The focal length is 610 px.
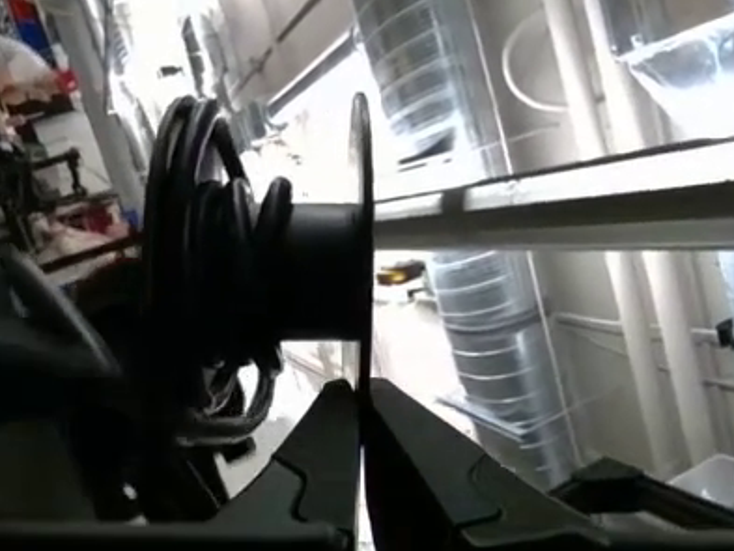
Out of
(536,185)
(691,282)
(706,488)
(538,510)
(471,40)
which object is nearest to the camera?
(538,510)

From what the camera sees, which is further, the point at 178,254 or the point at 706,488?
the point at 706,488

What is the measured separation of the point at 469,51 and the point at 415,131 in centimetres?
41.9

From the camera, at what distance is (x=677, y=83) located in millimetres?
1563

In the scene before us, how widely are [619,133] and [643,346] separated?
0.88m

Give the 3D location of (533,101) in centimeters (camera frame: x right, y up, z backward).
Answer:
(68.3, 72.3, -265.1)

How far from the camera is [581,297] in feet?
9.60

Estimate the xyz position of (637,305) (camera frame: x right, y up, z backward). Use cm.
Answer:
(107.6, -12.3, -256.2)

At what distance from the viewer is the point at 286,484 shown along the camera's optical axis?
0.07 meters

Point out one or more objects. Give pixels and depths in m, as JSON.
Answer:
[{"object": "black reel", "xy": [322, 240], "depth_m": 0.117}]

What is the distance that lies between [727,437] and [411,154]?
178.3cm

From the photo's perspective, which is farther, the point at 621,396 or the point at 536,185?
the point at 621,396

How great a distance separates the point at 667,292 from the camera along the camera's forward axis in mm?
2432

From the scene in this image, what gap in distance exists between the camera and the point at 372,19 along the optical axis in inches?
114.75

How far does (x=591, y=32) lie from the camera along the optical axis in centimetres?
237.6

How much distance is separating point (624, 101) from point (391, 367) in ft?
8.89

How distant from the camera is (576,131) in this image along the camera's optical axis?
2.44 meters

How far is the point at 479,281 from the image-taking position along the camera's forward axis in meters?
2.99
